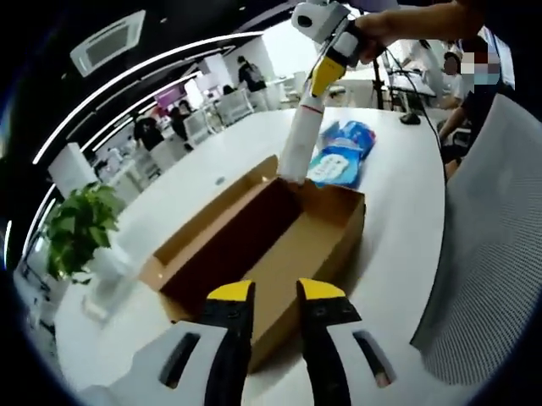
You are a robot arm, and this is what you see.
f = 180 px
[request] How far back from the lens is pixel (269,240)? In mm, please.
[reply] approximately 320 millimetres
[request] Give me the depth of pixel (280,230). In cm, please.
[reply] approximately 33.2 centimetres
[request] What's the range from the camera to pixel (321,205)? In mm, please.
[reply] approximately 301 millimetres
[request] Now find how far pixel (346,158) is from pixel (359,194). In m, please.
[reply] approximately 0.192 metres
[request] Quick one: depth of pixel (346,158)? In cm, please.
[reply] approximately 38.5 centimetres
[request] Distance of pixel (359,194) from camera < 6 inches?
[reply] nope
